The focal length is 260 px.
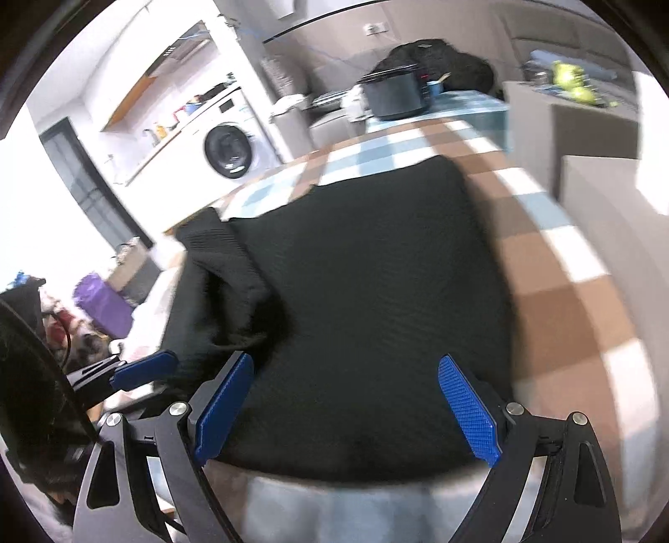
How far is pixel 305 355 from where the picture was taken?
0.19 m

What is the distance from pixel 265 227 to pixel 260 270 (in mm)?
101

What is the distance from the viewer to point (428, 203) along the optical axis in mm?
231

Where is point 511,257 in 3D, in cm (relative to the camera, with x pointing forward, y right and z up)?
(17.6, 13.8, 2.5)

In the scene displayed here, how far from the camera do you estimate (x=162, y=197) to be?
2.24m

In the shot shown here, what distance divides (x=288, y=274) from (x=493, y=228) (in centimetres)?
20.4

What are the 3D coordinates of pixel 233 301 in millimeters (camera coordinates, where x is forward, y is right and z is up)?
(239, -111, -13)

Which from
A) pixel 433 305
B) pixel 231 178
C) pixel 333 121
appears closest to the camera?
pixel 433 305

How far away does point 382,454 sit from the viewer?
0.387 feet

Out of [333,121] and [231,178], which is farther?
[231,178]

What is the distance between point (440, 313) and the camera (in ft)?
0.53

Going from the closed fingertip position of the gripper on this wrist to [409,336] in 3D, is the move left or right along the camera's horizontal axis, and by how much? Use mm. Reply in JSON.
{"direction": "right", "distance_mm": 42}

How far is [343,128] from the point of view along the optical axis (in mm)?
1388

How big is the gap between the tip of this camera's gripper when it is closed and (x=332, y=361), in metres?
0.05

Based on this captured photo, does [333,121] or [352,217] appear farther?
[333,121]

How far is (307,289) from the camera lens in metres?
0.23

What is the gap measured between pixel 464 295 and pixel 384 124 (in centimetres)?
97.6

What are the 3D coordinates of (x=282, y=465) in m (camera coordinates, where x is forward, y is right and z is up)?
(0.134, -0.041, -0.116)

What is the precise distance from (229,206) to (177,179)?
231.1 cm

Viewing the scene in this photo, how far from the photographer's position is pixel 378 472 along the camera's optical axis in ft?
0.37

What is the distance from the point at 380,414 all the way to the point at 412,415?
0.02m

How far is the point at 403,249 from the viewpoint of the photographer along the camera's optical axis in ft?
0.69

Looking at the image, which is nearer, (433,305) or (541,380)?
(541,380)

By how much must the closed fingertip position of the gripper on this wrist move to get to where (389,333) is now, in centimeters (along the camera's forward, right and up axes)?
(4.0, 3.0, 0.5)

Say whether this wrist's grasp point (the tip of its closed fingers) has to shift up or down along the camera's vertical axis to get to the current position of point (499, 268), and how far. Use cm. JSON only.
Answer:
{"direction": "up", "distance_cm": 5.2}

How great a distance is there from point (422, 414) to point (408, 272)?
0.11 metres

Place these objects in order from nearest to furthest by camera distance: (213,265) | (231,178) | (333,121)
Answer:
(213,265)
(333,121)
(231,178)
